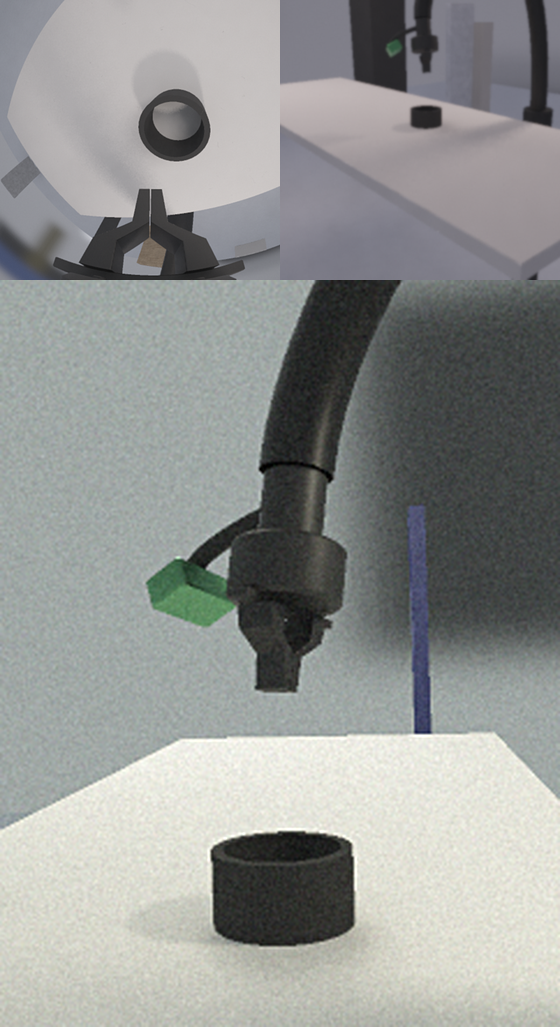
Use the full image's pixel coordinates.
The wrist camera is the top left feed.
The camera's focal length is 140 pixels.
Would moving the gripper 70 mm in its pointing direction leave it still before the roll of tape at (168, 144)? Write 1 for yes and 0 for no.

1

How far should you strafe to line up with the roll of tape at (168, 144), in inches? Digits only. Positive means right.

+1.0

